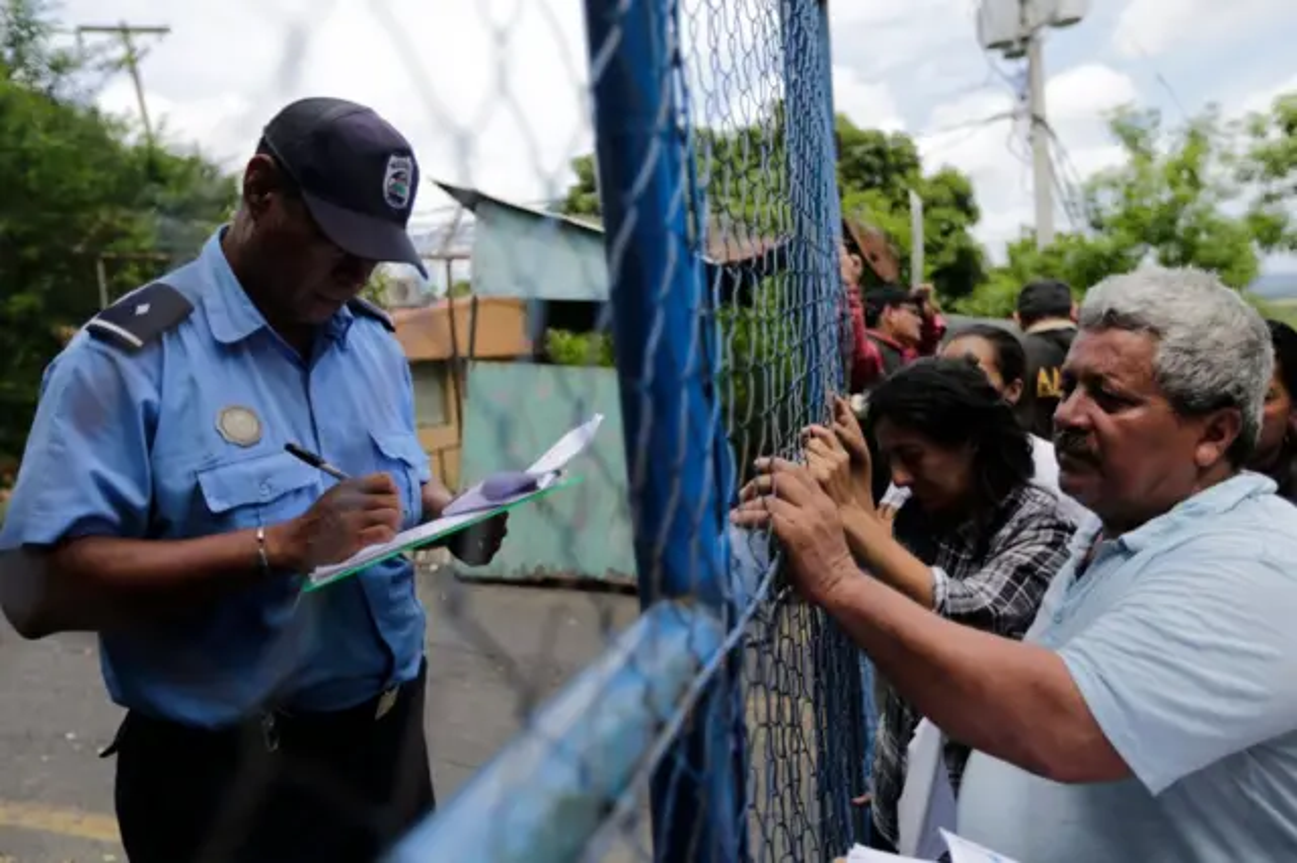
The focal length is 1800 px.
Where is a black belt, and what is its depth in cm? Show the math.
Location: (266, 724)
Edges: (100, 752), (416, 683)
Size in the image = sqrt((416 - 100)^2 + (752 - 683)^2) = 323 px
True size: about 41.3 cm
Depth = focal length * true size / size in the image = 1800 * 41.3 / 323 = 230.2 cm
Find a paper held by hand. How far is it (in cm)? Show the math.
Location: (527, 477)
Edges: (442, 515), (602, 420)
Size in the image = sqrt((602 - 442)^2 + (515 - 420)^2) = 186 px
True size: about 21.5 cm
Depth = focal length * true size / size in the image = 1800 * 21.5 / 186 = 208.1 cm
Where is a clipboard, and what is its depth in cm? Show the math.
Location: (422, 537)
Edges: (302, 586), (578, 477)
Size in the image = sqrt((578 - 302)^2 + (586 - 477)^2) = 297 px
True size: about 33.5 cm
Depth = focal length * true size / size in the image = 1800 * 33.5 / 297 = 203.0 cm
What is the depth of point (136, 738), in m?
2.220
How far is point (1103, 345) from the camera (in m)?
2.275
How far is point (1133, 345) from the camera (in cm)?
224.2
